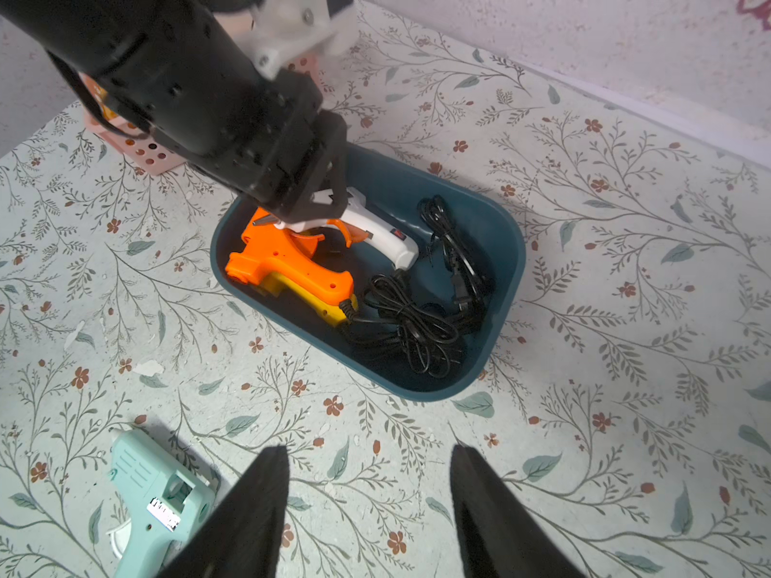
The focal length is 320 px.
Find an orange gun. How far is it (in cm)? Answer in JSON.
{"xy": [273, 263], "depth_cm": 28.4}
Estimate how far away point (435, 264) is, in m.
0.321
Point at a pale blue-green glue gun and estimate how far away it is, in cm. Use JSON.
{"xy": [167, 498], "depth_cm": 25.3}
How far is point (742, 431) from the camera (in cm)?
24.7
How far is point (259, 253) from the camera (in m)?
0.285
